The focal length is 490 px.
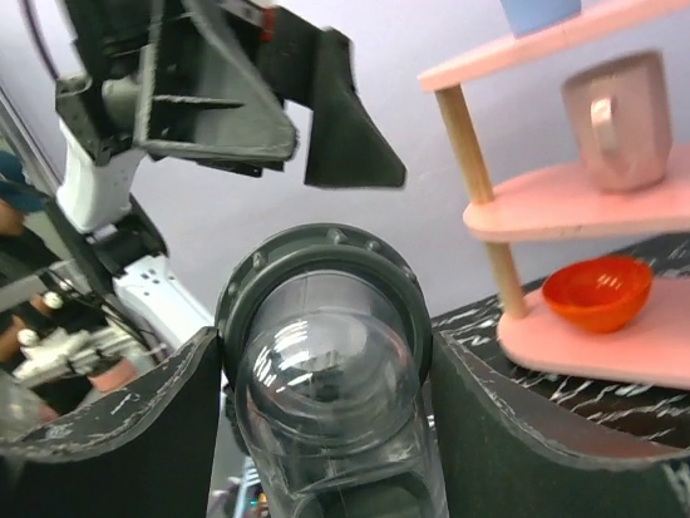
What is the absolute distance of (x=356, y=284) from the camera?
5.22 inches

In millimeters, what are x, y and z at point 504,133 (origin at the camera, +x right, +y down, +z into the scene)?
(236, -185, 733)

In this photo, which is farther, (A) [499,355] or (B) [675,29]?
(B) [675,29]

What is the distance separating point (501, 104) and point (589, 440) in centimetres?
72.5

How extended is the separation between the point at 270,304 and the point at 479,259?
27.87 inches

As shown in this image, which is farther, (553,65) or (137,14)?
(553,65)

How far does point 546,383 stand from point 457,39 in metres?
0.472

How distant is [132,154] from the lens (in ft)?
1.419

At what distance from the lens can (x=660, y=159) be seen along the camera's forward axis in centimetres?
44.3

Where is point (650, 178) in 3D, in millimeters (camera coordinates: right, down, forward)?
(278, -73, 451)

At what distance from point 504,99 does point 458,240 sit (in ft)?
0.714

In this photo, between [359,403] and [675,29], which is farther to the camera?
[675,29]

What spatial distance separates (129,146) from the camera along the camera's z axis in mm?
398

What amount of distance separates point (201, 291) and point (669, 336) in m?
0.660

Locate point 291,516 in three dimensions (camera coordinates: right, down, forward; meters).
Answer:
(-0.015, 0.070, 0.131)

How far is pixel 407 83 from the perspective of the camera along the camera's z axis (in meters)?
0.711

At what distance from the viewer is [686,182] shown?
0.438 m

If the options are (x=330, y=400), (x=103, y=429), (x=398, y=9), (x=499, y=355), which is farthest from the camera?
(x=398, y=9)

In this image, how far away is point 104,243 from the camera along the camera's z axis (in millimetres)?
550

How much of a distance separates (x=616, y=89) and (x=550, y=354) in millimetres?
289

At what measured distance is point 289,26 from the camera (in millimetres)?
294

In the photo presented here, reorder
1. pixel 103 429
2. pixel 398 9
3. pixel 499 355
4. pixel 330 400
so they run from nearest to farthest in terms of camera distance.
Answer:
1. pixel 103 429
2. pixel 330 400
3. pixel 499 355
4. pixel 398 9

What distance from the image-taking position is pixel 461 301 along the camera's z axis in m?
0.802
